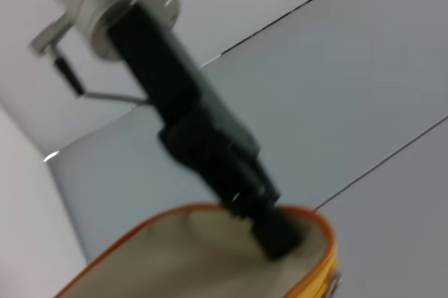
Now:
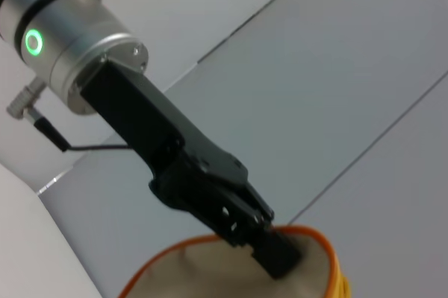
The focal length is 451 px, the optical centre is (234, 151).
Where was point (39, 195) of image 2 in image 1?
[44, 163]
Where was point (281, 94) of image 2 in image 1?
[301, 95]
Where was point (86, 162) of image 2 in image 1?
[97, 137]
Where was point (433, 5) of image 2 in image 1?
out of view
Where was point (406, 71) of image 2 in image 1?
[432, 88]
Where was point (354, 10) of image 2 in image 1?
[387, 21]
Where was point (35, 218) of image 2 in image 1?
[38, 184]
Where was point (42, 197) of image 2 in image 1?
[48, 165]
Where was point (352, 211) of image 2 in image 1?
[357, 221]
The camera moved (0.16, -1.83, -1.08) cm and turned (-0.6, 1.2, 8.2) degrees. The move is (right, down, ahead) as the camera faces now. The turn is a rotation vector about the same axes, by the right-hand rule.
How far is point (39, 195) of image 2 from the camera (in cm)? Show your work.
Same point in image 1: (44, 163)
Lens distortion: small
Without the rotation = (44, 163) rotated by (0.6, -1.2, -8.2) degrees = (36, 186)
Parallax in y = 186 − 195 = -9 px, too small to triangulate
Depth ≈ 84.0 cm
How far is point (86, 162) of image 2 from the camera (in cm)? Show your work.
Same point in image 1: (97, 137)
Lens distortion: small
Without the rotation = (97, 137) rotated by (0.6, -1.2, -8.2) degrees = (86, 153)
Parallax in y = 153 − 162 = -9 px, too small to triangulate
Depth ≈ 84.2 cm
